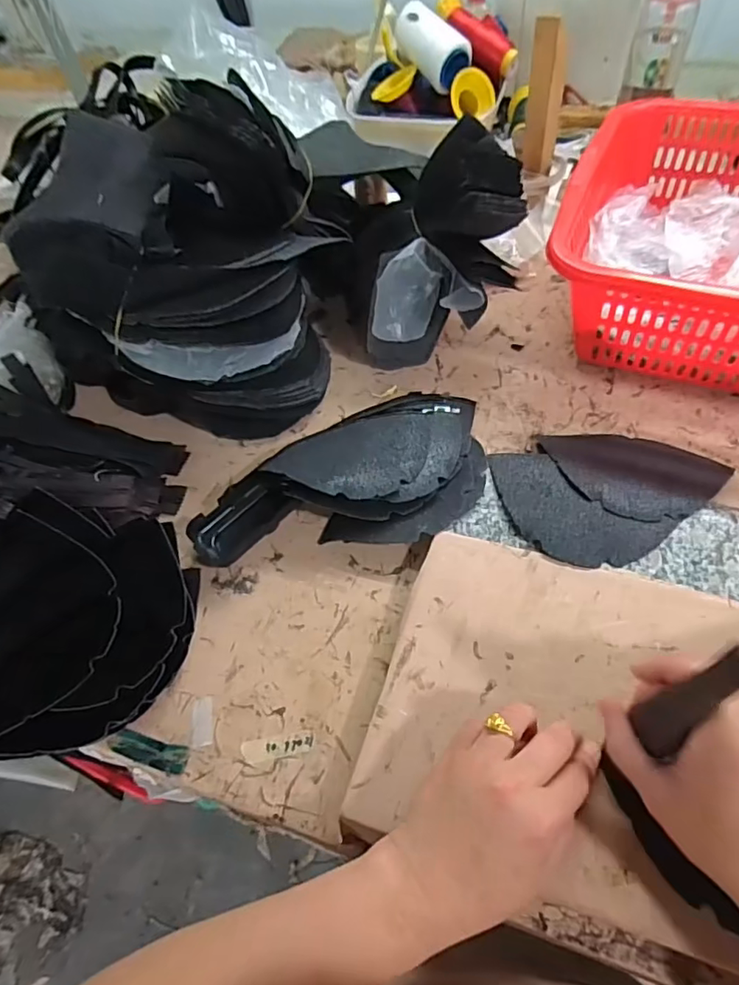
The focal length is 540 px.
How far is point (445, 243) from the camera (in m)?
0.47
